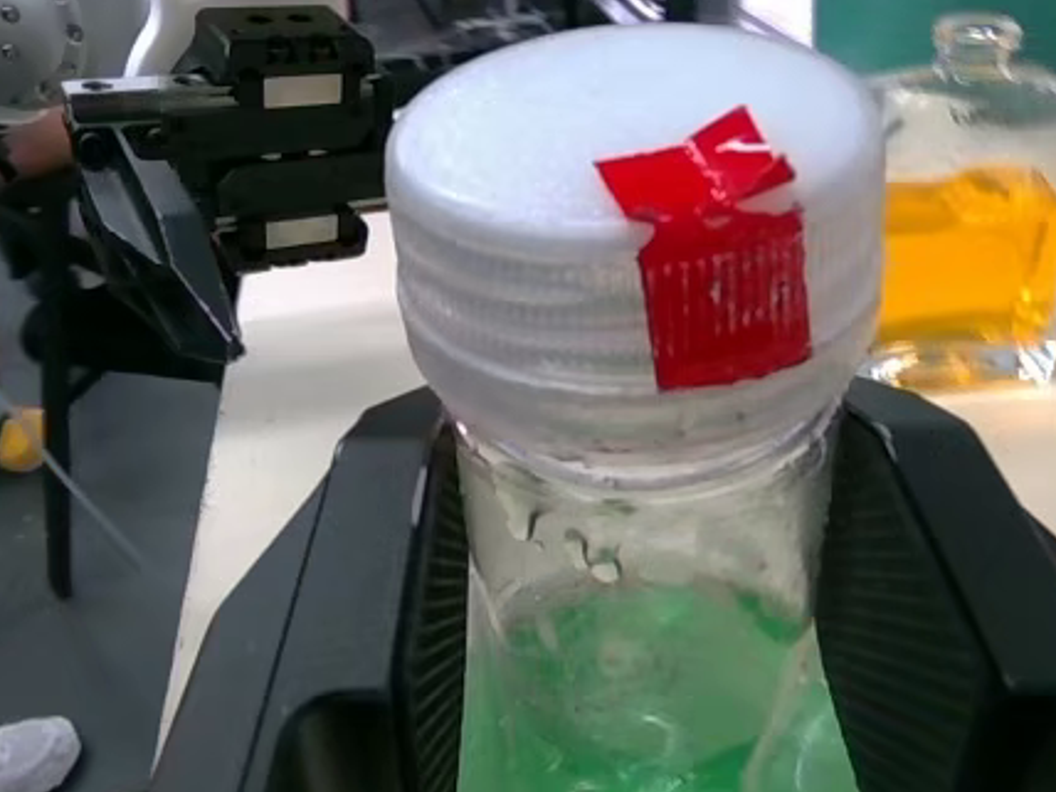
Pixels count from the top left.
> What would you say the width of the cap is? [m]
0.03 m
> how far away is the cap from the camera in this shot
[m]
0.06 m
